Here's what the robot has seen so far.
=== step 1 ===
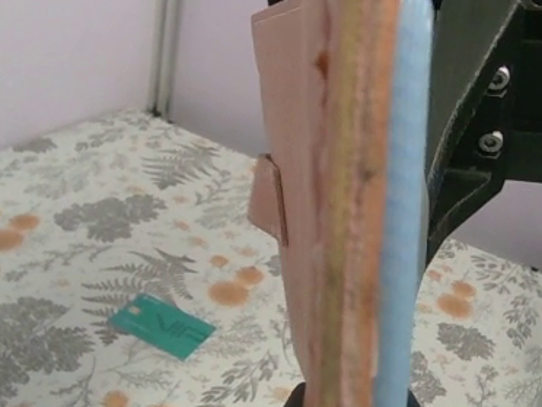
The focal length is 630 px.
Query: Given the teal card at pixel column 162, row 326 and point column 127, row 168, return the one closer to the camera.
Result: The teal card at pixel column 162, row 326
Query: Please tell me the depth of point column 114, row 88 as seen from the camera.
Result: 983 millimetres
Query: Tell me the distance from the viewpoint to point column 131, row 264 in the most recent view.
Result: 671 millimetres
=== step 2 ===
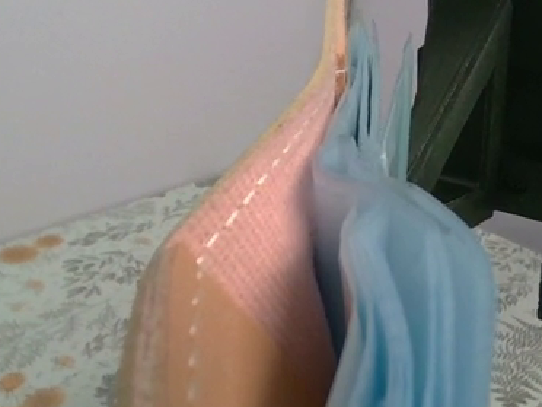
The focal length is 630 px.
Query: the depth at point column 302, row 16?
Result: 976 millimetres
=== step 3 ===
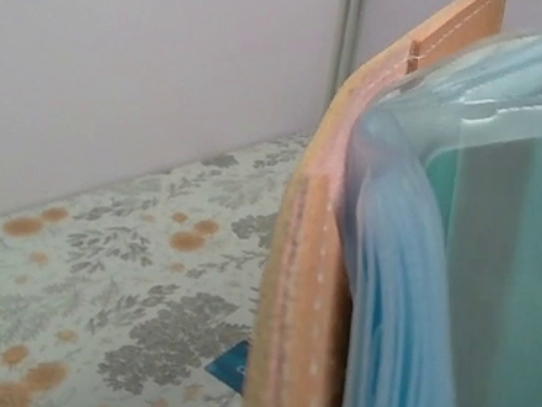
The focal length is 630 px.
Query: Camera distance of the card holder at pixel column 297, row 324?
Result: 66 millimetres
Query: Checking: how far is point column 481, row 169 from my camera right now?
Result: 85 millimetres
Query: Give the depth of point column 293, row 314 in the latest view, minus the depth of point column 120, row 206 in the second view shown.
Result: -792 millimetres
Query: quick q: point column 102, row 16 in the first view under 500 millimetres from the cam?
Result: No
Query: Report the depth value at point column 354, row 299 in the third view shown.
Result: 69 millimetres
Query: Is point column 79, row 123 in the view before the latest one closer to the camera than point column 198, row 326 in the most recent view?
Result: No
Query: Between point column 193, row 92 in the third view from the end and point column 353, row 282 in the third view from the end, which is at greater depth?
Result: Point column 193, row 92 in the third view from the end
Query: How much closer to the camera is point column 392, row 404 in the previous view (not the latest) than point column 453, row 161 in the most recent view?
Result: 23 millimetres
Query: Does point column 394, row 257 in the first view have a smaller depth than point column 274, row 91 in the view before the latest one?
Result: Yes
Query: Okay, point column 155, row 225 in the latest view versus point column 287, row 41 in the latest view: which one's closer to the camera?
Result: Point column 155, row 225 in the latest view
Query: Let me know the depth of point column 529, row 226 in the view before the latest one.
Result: 886 millimetres
